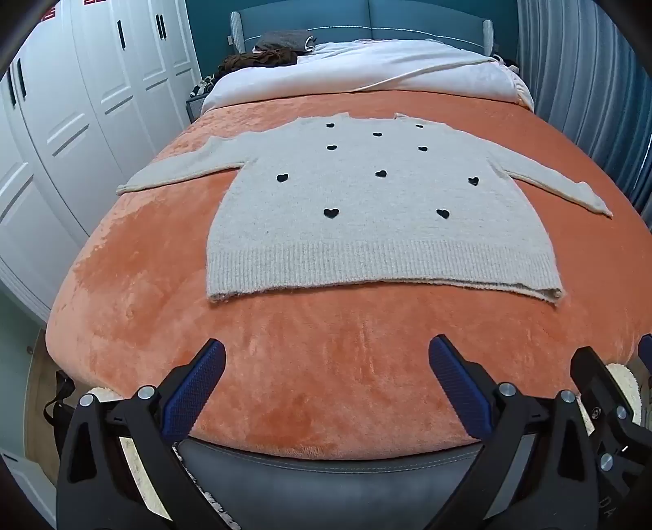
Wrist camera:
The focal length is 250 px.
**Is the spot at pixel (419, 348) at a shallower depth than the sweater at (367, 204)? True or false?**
True.

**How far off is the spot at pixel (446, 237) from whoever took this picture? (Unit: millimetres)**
The depth of the spot at pixel (446, 237) is 298 mm.

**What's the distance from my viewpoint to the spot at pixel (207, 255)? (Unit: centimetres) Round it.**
The camera sees the spot at pixel (207, 255) at a depth of 30 cm.

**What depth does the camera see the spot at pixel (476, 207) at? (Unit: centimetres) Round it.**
The spot at pixel (476, 207) has a depth from the camera of 33 cm.

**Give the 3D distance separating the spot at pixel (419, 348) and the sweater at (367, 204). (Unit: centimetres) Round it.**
The direct distance between the spot at pixel (419, 348) and the sweater at (367, 204) works out to 21 cm.

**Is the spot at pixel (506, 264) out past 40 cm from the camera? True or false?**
False.

